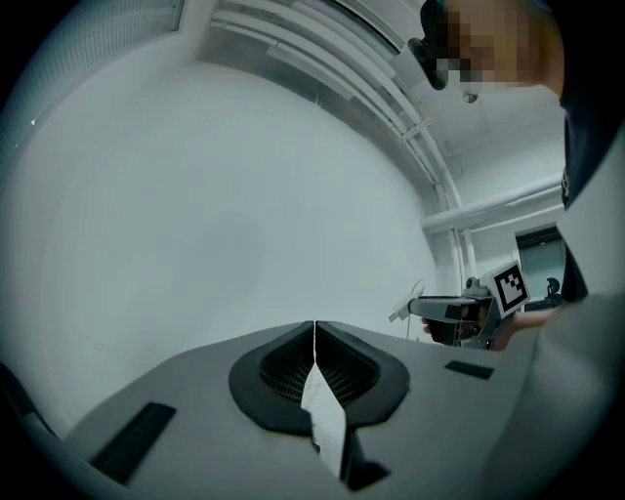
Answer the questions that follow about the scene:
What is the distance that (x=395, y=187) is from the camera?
4.464ft

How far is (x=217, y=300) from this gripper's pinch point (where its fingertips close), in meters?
0.446

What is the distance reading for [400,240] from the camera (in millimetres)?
1156

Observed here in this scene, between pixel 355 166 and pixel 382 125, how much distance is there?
5.005ft

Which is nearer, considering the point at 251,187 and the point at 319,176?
the point at 251,187

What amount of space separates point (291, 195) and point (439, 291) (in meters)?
2.254

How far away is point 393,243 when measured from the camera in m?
1.062

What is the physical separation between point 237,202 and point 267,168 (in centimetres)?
22.6

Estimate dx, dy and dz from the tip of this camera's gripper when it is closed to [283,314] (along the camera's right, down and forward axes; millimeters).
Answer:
(-119, 192, 408)

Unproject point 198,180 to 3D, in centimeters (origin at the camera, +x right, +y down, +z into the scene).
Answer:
(-41.9, -25.4, 42.9)

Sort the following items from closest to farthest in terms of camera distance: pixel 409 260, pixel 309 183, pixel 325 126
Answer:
pixel 309 183 → pixel 325 126 → pixel 409 260

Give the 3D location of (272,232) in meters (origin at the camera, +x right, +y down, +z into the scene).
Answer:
(-0.157, -0.065, 0.560)

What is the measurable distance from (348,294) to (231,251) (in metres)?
0.558

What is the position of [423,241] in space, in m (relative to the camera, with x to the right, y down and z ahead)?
(1.314, -0.093, 1.523)

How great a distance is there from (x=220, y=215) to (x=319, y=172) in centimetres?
57.6

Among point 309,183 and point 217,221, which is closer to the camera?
point 217,221

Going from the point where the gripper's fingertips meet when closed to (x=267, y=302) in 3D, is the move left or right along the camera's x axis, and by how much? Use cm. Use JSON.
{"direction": "left", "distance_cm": 17.3}

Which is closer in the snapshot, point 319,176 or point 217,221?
point 217,221

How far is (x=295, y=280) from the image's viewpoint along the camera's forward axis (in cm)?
57.2

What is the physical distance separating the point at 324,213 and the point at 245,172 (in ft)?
1.352

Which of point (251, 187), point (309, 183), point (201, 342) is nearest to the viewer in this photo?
point (201, 342)

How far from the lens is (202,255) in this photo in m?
0.408

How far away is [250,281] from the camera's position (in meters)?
0.479

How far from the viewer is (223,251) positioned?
1.465ft

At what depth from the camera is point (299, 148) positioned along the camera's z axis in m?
0.731

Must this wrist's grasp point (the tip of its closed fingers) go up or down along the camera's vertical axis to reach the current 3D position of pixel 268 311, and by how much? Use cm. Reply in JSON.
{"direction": "down", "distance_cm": 16.7}

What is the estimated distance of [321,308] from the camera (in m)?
0.612
